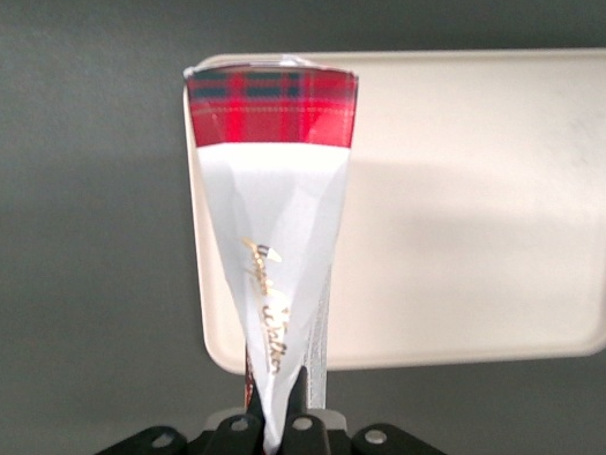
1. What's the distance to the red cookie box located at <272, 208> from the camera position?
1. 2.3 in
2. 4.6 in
2
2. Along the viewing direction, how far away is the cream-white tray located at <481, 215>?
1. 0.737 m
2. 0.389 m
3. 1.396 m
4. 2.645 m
2
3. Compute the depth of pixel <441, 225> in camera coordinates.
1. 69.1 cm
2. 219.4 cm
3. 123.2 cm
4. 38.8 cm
4
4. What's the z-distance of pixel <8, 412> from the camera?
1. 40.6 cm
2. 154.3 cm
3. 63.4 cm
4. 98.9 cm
1
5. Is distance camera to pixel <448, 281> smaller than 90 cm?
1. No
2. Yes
2
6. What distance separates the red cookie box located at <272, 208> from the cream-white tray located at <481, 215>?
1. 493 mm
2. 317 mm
2
